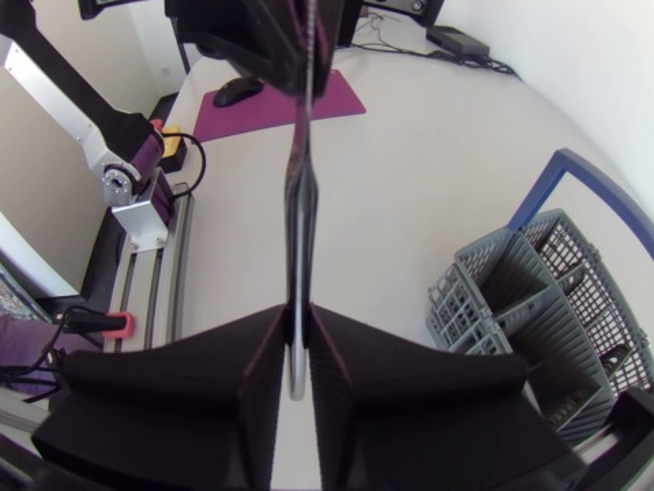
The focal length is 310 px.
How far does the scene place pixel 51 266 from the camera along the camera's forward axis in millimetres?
962

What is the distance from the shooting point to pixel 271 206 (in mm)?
424

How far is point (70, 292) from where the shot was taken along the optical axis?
111.9 centimetres

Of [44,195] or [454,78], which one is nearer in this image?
[454,78]

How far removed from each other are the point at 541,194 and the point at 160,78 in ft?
9.703

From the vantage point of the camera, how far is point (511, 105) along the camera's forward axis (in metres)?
0.598

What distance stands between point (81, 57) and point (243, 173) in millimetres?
1759

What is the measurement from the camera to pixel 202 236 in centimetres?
39.8

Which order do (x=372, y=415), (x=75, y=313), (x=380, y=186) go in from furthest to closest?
(x=380, y=186), (x=75, y=313), (x=372, y=415)

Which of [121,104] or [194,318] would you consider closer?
[194,318]

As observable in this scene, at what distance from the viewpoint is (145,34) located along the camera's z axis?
1.812 meters

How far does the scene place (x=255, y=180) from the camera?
46.0cm

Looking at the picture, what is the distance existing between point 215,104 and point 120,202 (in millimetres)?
425

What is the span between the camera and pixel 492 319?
189 mm

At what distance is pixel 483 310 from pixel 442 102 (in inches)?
21.72

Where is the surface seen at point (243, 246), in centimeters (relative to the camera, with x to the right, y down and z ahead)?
(-10.7, 0.1, 38.6)

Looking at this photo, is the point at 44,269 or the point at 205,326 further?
the point at 44,269

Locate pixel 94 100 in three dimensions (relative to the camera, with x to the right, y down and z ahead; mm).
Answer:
(-254, -159, 243)

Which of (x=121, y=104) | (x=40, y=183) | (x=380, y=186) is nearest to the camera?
(x=380, y=186)

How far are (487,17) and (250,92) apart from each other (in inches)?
32.38

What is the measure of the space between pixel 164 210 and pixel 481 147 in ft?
1.715

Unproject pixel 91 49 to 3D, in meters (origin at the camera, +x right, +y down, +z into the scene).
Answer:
(-1.453, -1.223, 1.225)

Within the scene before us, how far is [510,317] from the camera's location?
210mm
